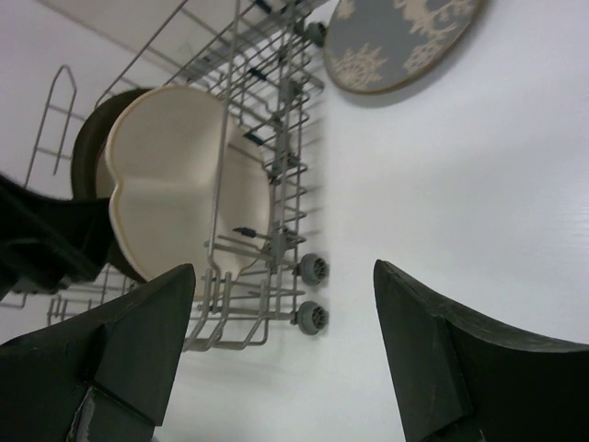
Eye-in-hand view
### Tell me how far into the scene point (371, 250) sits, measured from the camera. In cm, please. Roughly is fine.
38 cm.

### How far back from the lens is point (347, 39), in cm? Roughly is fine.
47 cm.

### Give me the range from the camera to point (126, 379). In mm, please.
90 mm.

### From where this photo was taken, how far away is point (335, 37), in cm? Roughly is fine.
48 cm.

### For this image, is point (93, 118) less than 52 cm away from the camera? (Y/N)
Y.

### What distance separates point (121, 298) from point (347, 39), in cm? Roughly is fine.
46 cm.

